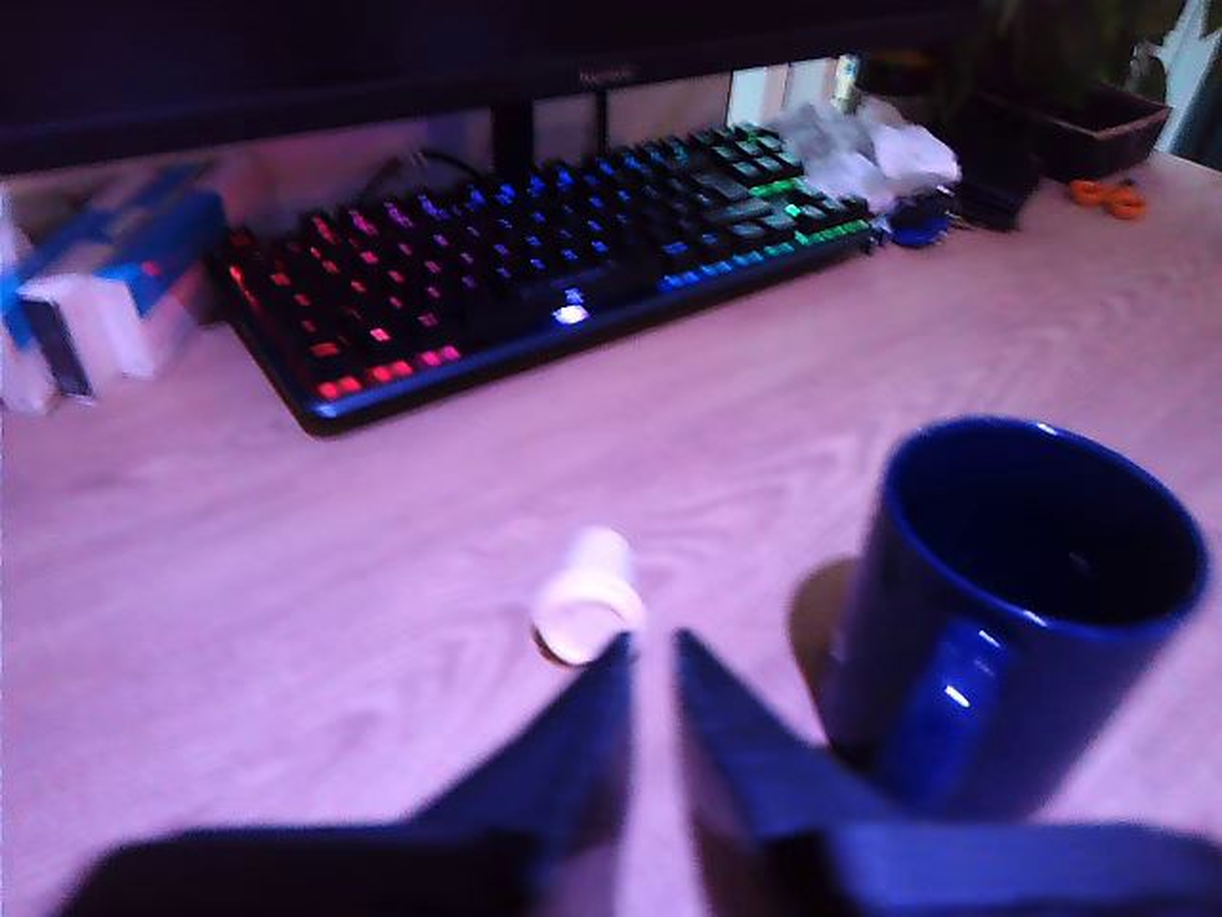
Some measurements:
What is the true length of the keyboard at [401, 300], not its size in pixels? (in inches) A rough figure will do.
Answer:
Around 14 inches, longest side.
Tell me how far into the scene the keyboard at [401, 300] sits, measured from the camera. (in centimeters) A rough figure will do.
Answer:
It's about 40 centimeters away.
